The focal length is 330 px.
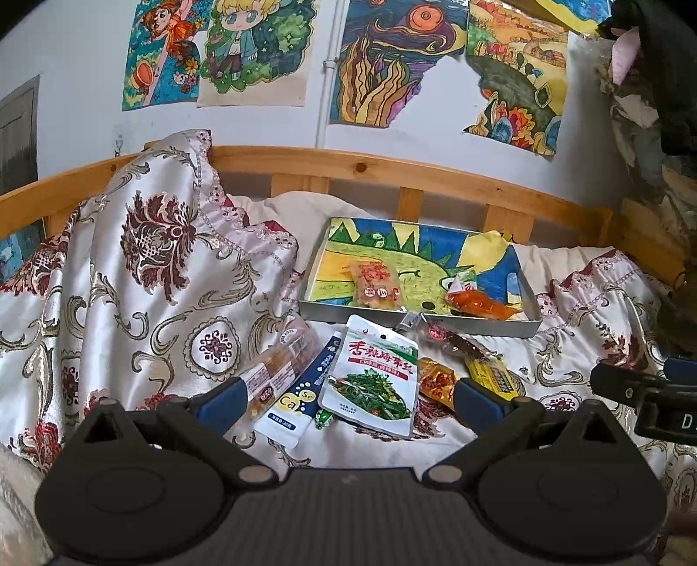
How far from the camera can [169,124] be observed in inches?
23.44

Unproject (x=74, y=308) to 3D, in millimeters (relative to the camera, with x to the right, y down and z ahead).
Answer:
(-300, 6, 255)

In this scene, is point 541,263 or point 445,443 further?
point 541,263

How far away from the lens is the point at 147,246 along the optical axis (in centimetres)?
34.6

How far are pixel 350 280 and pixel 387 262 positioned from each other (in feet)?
0.274

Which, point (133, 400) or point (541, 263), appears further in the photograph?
point (541, 263)

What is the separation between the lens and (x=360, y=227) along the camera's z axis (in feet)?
1.993

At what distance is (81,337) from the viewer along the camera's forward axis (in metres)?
0.245

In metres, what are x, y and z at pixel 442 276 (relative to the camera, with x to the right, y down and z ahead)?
(0.155, -0.045, 0.533)

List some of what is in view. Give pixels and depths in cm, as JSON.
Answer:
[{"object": "floral satin cover", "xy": [143, 305], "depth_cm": 30.5}, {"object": "blue-white Ca sachet", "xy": [300, 401], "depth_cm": 30.1}, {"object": "orange-pink packet", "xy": [375, 285], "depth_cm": 46.1}, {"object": "dark snack", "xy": [458, 344], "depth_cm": 37.5}, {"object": "red-orange packet", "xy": [482, 305], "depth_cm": 43.9}, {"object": "shallow grey tray", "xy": [414, 272], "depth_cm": 53.8}]

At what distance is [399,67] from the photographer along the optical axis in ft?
1.750

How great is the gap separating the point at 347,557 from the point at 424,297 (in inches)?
18.50

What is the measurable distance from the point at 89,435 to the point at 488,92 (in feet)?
2.557

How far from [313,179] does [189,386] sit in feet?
1.569

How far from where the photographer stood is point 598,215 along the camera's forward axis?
0.583 m

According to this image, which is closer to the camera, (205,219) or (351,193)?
(205,219)

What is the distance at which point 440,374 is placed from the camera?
36.1 cm

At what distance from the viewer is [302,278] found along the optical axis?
1.513 feet
